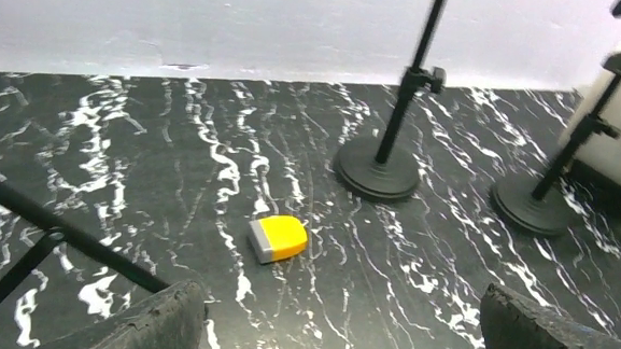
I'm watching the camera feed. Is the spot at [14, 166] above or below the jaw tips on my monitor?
above

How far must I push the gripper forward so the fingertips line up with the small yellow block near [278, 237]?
8.3 in

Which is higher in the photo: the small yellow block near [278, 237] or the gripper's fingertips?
the small yellow block near [278, 237]

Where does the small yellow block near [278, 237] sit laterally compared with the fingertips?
2.6 in left

